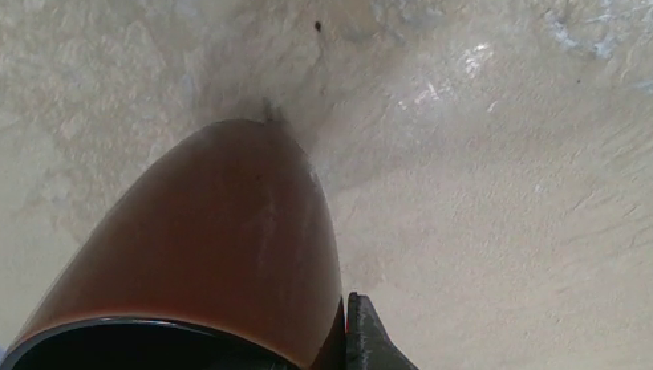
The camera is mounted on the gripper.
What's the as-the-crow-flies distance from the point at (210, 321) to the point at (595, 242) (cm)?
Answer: 15.3
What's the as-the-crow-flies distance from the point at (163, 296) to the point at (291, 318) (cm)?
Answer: 2.2
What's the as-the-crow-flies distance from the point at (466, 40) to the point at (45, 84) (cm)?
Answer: 13.1
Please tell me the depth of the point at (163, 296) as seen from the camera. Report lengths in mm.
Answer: 95
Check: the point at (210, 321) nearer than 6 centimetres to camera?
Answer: No
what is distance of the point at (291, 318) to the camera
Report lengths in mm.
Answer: 102
